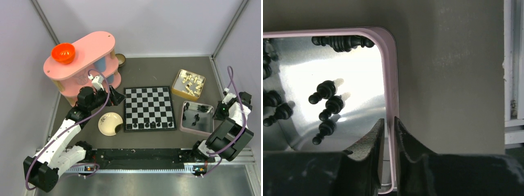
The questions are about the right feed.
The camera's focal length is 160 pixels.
[request] Project the fingertip-to-pink tin at pixel (390, 81) vector onto the approach axis: how long is it (inches)?
[reply] 0.4
